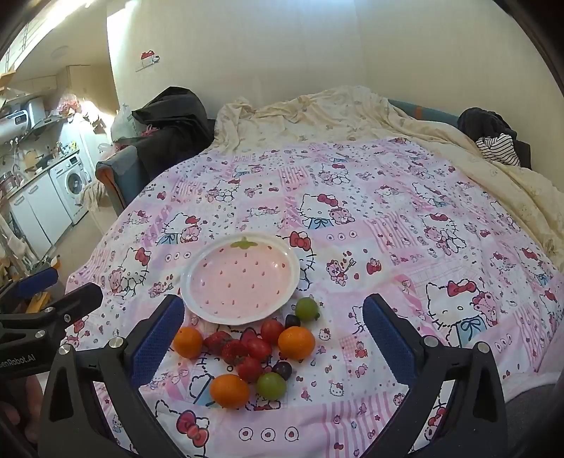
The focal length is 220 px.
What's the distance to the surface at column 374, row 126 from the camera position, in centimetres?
107 centimetres
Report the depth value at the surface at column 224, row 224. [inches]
19 inches
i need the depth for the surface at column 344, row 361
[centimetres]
21 centimetres
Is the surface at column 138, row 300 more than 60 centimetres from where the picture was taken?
no
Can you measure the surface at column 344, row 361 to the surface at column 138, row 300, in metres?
0.33 metres
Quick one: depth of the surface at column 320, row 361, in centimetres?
23 centimetres
